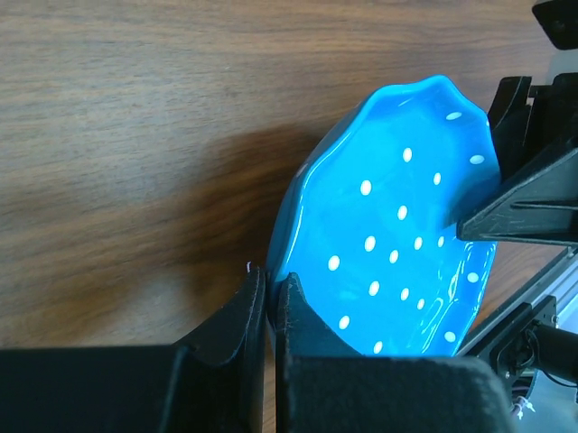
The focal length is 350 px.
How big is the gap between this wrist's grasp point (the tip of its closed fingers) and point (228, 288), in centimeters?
7.2

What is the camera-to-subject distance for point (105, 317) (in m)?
0.171

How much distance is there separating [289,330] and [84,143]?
135 mm

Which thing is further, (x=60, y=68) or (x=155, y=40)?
(x=155, y=40)

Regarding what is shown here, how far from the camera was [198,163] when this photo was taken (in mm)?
191

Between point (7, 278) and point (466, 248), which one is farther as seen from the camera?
point (466, 248)

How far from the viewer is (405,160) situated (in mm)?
192

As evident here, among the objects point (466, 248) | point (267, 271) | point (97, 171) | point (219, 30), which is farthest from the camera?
point (466, 248)

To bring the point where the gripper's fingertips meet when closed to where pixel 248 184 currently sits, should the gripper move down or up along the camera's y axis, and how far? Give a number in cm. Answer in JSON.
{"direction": "up", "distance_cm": 4.5}

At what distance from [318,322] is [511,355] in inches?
19.60

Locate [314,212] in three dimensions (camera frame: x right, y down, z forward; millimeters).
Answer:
(9, -3, 156)

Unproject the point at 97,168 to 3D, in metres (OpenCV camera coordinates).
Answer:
(-0.092, -0.024, 0.162)

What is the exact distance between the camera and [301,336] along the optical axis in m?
0.079

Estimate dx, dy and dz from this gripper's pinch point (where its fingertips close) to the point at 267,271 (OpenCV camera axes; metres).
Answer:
(-0.002, -0.004, -0.013)

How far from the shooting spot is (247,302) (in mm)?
103

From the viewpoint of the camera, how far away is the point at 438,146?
0.202m

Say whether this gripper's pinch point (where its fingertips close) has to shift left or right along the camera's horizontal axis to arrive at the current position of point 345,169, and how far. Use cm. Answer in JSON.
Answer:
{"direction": "right", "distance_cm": 3.2}

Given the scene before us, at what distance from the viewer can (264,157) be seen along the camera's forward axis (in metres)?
0.216

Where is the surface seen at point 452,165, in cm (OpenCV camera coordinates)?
(9.6, -3.3, 21.3)

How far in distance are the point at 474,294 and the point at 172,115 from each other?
22.7cm

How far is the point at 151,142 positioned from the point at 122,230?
0.046m

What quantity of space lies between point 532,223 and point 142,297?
0.754ft

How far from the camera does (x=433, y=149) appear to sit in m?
0.201

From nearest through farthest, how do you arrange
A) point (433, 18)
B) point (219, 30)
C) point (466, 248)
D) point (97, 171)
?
point (97, 171) < point (219, 30) < point (466, 248) < point (433, 18)

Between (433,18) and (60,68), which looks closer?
(60,68)

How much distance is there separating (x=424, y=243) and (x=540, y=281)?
0.434 meters

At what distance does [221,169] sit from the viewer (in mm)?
200
